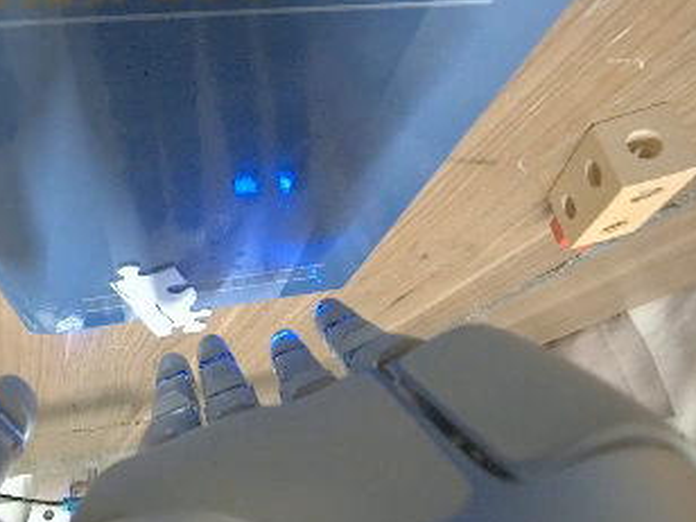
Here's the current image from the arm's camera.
what depth is pixel <392, 91> at
A) 7.2 cm B) 14.6 cm C) 3.6 cm
B
what depth is pixel <30, 143> at
A) 3.4 cm B) 21.4 cm C) 11.5 cm D) 6.2 cm
C
what depth is pixel <633, 116> at
A) 35.2 cm B) 24.5 cm
B
